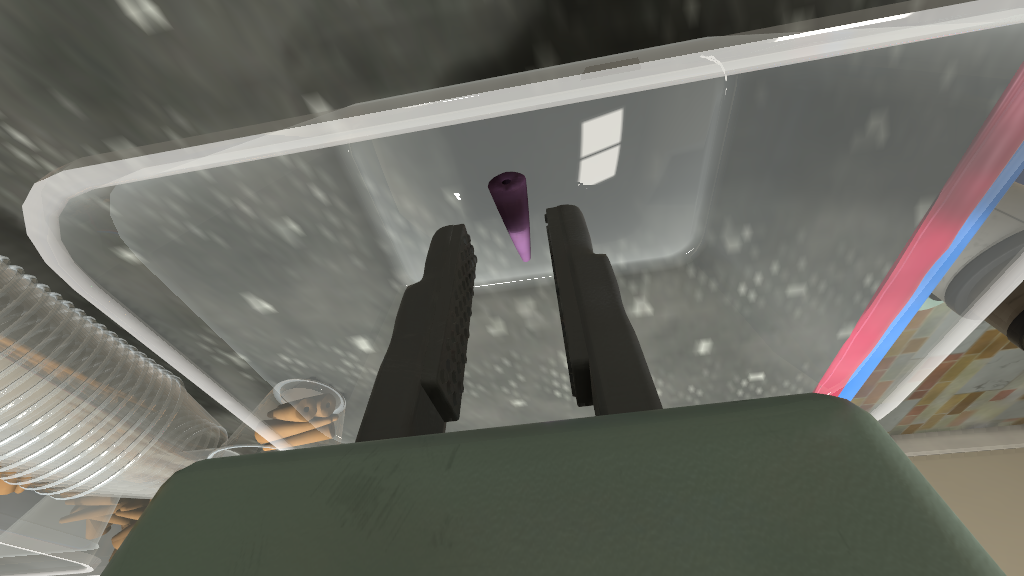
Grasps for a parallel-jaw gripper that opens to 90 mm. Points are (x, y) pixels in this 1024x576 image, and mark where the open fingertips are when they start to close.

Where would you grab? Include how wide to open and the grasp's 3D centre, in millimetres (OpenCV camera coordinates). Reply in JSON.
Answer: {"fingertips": [[480, 228], [563, 200]], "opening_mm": 35, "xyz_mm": [4, -29, 144]}

